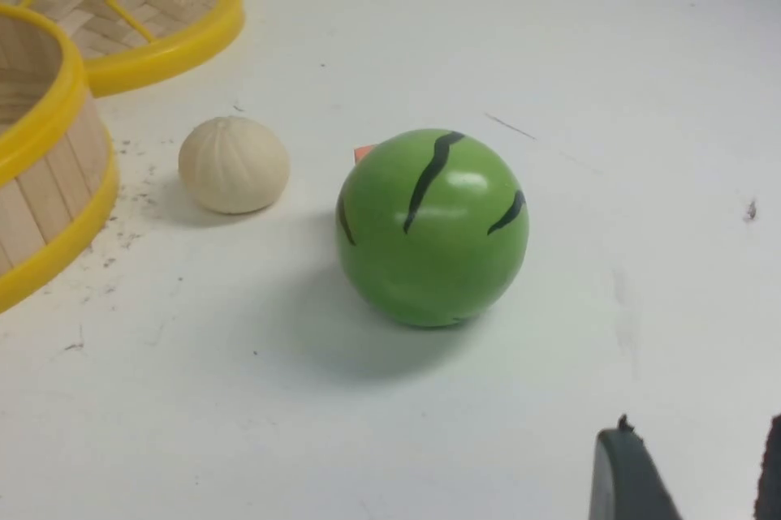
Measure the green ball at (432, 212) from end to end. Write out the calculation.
Real size: about 7.4 cm
Endpoints: (432, 129), (432, 326)
Apparent size = 326 - 129 = 197 px
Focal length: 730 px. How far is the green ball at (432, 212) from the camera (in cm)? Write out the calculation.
Distance = focal length * real size / apparent size = 730 * 7.4 / 197 = 27.4 cm
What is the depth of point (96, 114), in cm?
36.9
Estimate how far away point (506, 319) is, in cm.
30.7
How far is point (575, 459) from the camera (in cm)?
25.6
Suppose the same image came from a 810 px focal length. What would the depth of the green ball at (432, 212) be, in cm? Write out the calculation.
Distance = focal length * real size / apparent size = 810 * 7.4 / 197 = 30.4 cm
